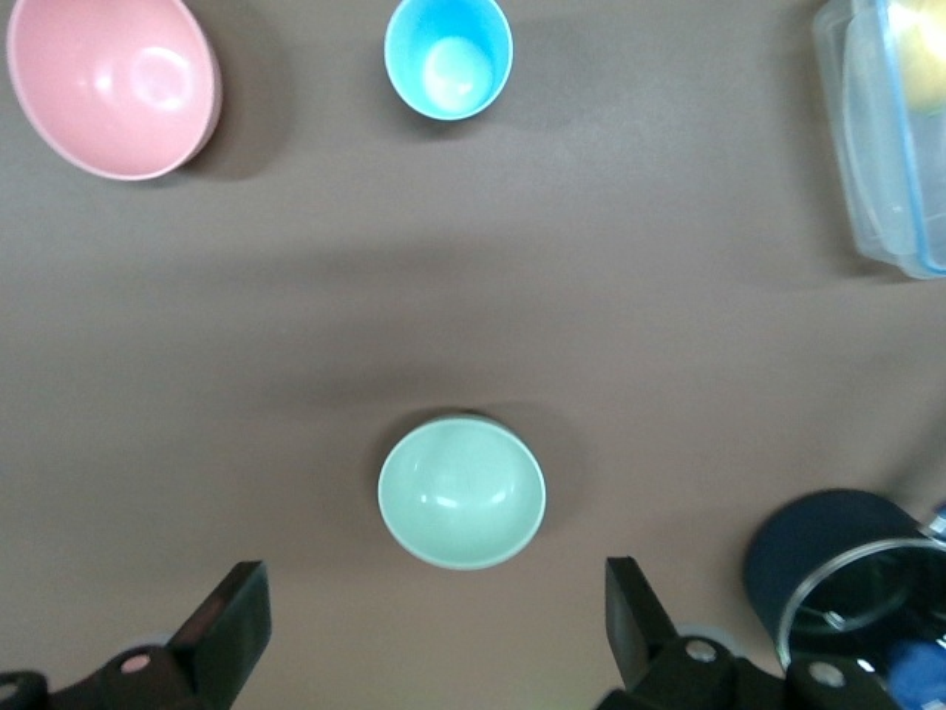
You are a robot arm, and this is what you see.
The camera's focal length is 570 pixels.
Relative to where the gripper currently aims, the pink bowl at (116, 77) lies ten inches to the left and nine inches up.
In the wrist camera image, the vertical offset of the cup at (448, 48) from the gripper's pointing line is ten inches up.
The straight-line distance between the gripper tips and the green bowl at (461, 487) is fourteen inches.
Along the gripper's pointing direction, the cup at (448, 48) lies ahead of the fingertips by eleven inches.
